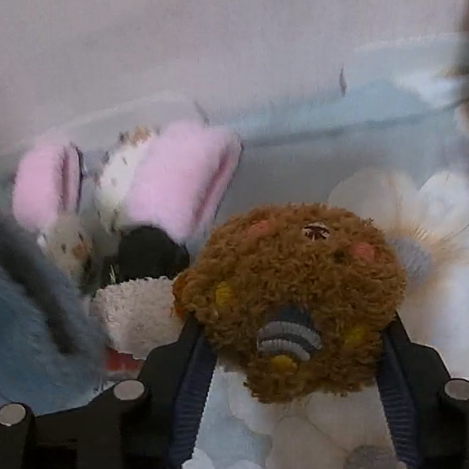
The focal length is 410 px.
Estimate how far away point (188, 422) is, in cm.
7.5
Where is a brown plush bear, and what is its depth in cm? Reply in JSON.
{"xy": [295, 289], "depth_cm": 9.9}
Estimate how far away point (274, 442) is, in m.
0.17
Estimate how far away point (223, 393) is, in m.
0.19
